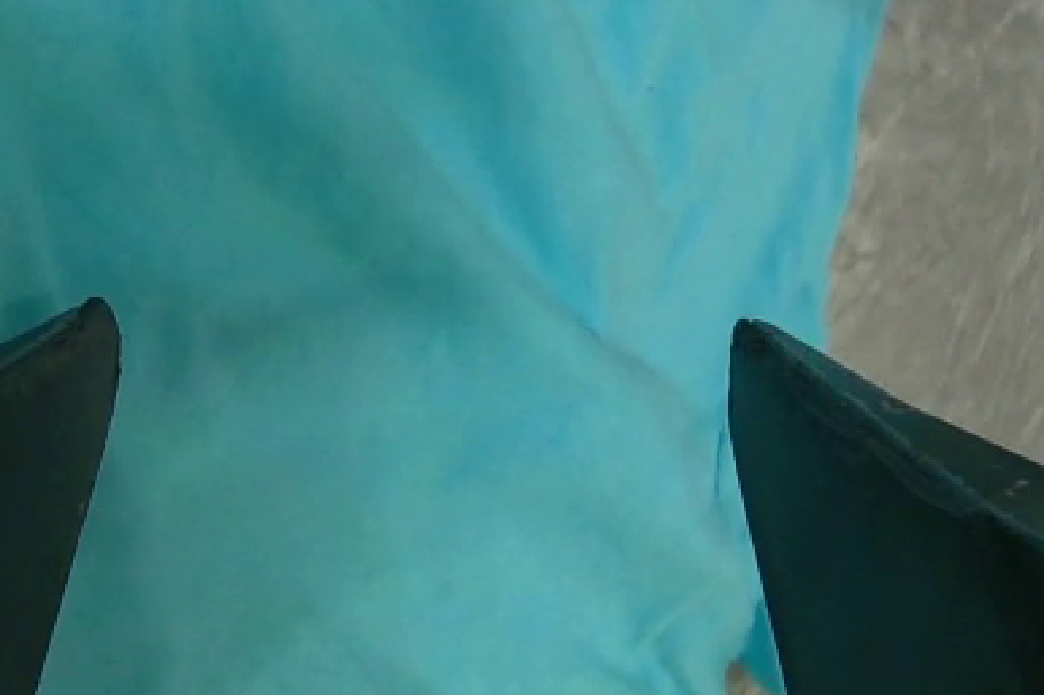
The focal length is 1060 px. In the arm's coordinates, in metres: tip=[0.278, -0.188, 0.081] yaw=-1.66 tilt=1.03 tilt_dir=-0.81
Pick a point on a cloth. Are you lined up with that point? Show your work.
Cloth: at (358, 44)
Going straight down, the gripper lands at: (163, 263)
Gap right in the picture ≈ 0.046 m
Gap up in the picture ≈ 0.039 m
Picture right, in the arm's axes = (cos(yaw), sin(yaw)) = (cos(-1.66), sin(-1.66)) = (-0.089, -0.996)
Picture up, in the arm's axes = (-sin(yaw), cos(yaw)) = (0.996, -0.089)
Move = gap right × picture right + gap up × picture up = 0.046 × (-0.089, -0.996) + 0.039 × (0.996, -0.089) = (0.035, -0.049) m
New position = tip + move = (0.278, -0.188) + (0.035, -0.049) = (0.313, -0.237) m
Distance to move = √(0.035² + (-0.049)²) = 0.060 m
Lined up (within 0.02 m)? 0.060 ≥ 0.02, so no
